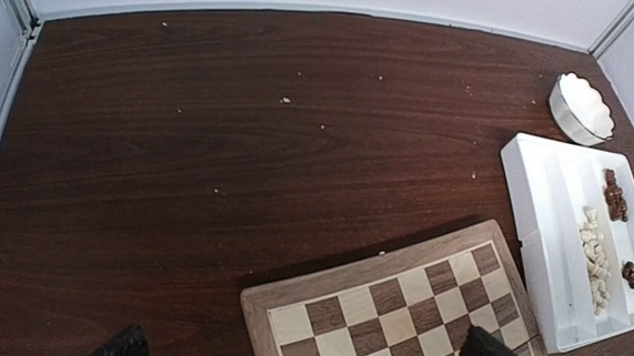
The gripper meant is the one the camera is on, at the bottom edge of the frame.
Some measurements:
### From the camera, how far is the checkered wooden board at pixel column 372, row 347?
~29.6 cm

### The checkered wooden board at pixel column 372, row 347, relative to the gripper: left side or right side?
right

